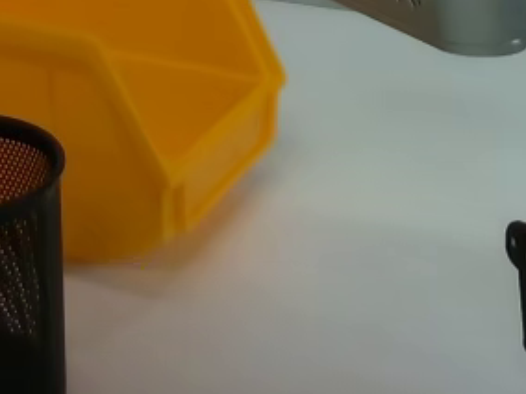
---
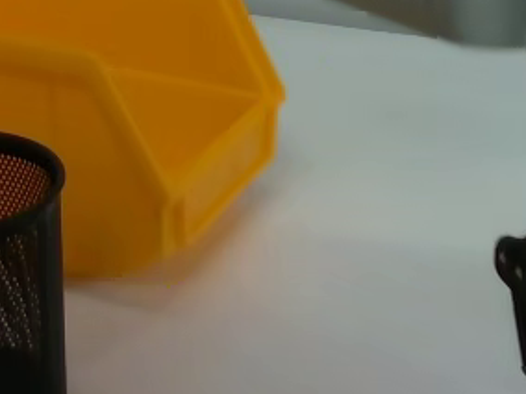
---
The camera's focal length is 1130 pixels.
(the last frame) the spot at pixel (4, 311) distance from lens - 15.5 inches
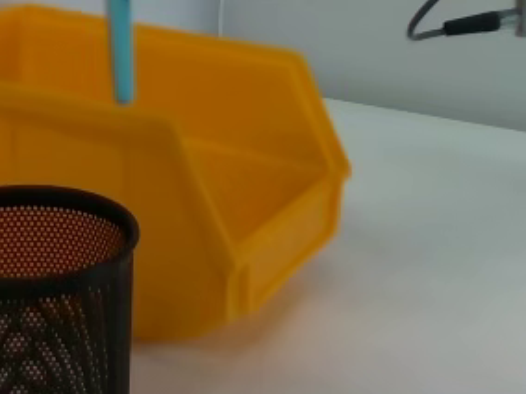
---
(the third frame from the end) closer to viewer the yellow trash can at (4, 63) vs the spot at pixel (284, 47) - The yellow trash can at (4, 63)
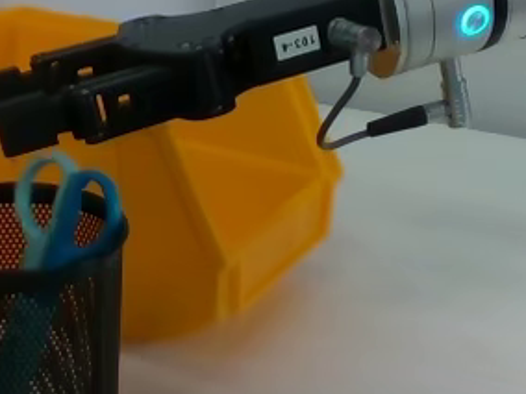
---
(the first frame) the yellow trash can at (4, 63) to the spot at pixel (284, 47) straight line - 14.1 inches
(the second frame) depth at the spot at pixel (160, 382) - 18.6 inches
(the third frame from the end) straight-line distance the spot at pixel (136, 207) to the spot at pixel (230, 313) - 2.6 inches
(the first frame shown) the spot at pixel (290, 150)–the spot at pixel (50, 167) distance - 10.5 inches
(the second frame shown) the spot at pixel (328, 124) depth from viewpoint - 28.4 inches
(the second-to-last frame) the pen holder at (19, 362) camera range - 15.6 inches
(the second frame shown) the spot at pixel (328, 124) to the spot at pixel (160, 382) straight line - 11.4 inches
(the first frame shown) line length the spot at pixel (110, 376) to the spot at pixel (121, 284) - 2.7 inches
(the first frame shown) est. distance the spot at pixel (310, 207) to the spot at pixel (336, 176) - 1.7 inches
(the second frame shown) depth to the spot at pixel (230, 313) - 20.4 inches
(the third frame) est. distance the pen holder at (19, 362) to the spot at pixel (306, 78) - 10.4 inches
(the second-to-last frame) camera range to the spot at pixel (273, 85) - 23.9 inches
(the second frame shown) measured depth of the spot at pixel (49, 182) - 16.5 inches
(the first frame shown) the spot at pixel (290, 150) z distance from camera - 26.0 inches
